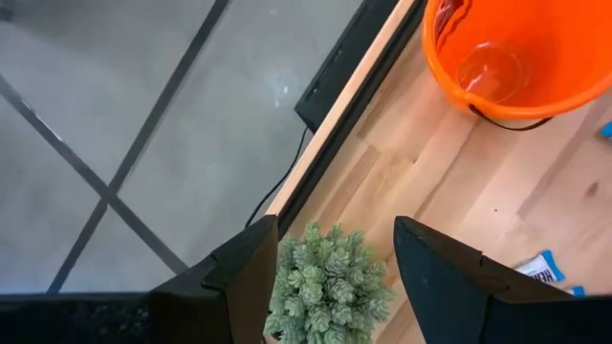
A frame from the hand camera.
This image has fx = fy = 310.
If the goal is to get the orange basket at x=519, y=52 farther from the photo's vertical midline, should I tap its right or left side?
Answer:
left
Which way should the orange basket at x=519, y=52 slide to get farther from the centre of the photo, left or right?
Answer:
right
